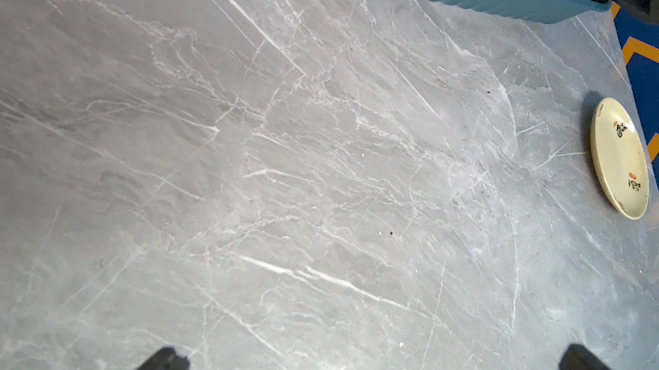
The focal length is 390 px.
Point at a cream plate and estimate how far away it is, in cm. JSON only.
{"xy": [619, 158], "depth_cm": 54.0}
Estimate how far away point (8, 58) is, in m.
0.17
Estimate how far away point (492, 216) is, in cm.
35.0
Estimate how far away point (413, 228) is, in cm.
29.0
